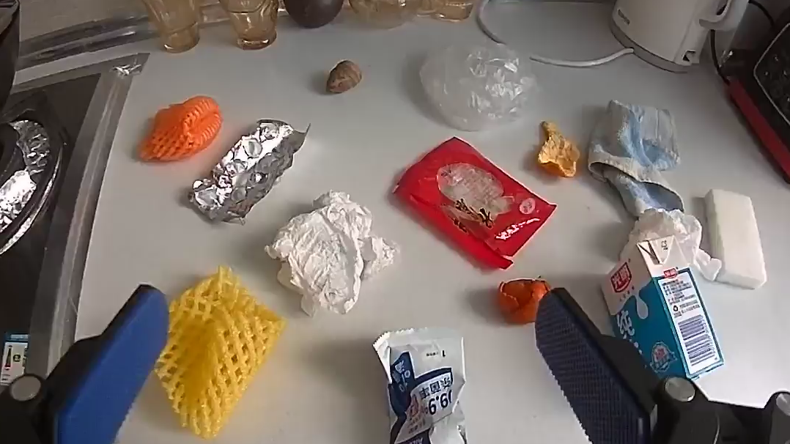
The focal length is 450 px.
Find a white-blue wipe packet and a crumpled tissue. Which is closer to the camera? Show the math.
White-blue wipe packet: pixel (424, 406), depth ≈ 23.0 cm
Crumpled tissue: pixel (329, 256), depth ≈ 31.1 cm
Depths: 23.0 < 31.1
Closer: white-blue wipe packet
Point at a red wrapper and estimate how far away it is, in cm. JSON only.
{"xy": [472, 204], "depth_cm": 35.7}
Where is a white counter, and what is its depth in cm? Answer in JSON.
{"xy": [543, 420], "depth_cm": 25.1}
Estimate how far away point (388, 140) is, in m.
0.42
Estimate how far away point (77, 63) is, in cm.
51.6
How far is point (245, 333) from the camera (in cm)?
25.1
